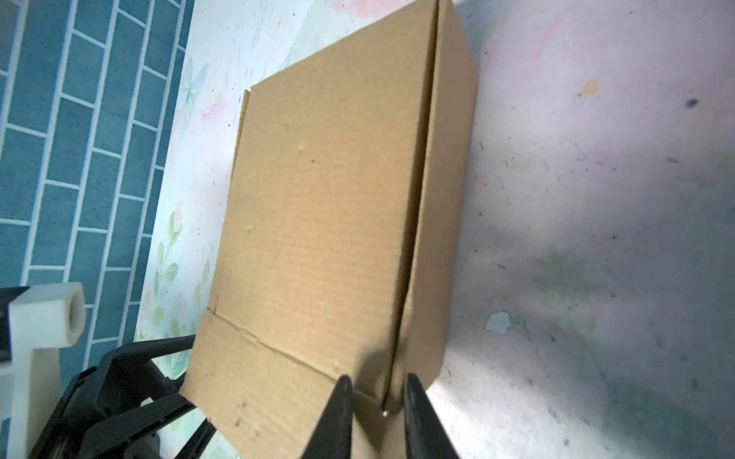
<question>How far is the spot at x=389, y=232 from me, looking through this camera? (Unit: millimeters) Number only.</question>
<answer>97</answer>
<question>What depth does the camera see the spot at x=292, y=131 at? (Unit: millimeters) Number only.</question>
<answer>142</answer>
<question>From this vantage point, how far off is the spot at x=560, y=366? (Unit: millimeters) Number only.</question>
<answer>111</answer>
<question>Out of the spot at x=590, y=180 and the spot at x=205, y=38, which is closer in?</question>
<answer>spot at x=590, y=180</answer>
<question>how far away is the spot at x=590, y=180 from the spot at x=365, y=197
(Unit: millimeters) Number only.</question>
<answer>97</answer>
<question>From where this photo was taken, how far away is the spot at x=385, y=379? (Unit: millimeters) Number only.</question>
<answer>89</answer>
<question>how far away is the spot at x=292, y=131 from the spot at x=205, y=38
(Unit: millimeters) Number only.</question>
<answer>420</answer>
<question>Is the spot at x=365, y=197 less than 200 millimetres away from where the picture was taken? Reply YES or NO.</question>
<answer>YES.</answer>
